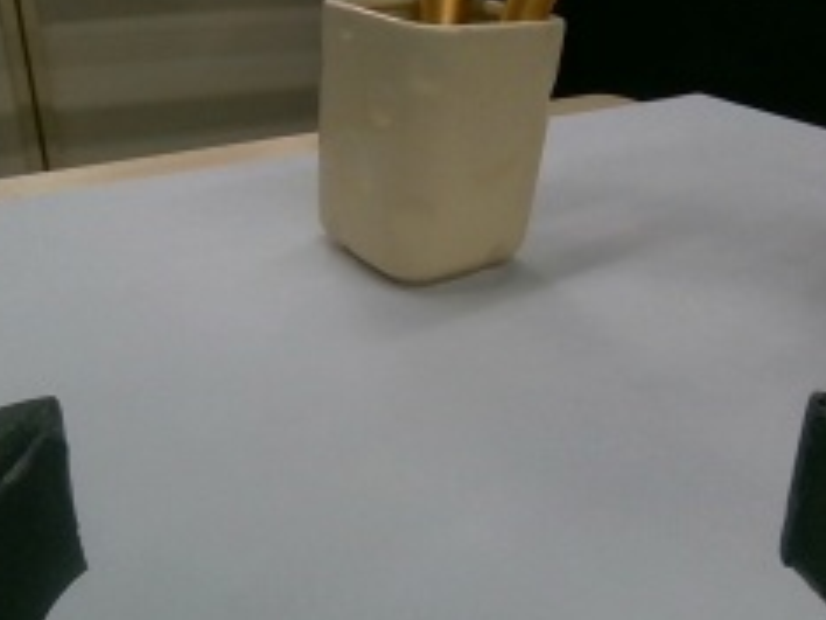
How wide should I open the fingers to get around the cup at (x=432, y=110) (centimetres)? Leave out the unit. 10
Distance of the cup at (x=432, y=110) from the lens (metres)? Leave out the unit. 0.29
